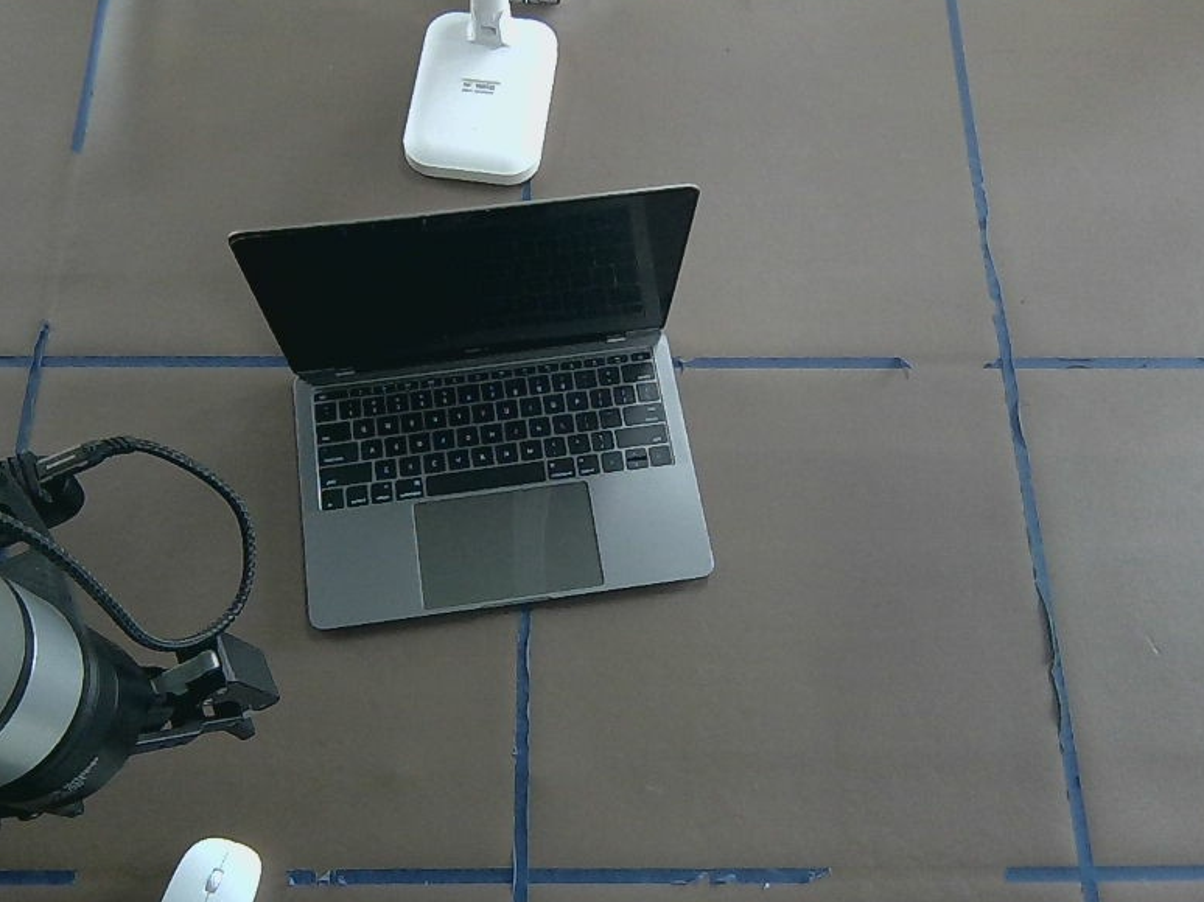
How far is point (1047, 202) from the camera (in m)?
0.96
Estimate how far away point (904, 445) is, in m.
0.88
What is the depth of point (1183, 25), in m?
1.03
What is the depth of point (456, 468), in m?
0.85
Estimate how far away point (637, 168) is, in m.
0.97
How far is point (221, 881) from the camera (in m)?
0.73
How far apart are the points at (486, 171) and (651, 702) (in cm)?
47.6
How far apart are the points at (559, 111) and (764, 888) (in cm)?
67.7
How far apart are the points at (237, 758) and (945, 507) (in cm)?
57.1
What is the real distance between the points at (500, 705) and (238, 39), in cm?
67.2
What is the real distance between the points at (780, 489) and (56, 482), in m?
0.56
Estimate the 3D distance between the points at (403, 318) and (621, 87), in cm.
31.3
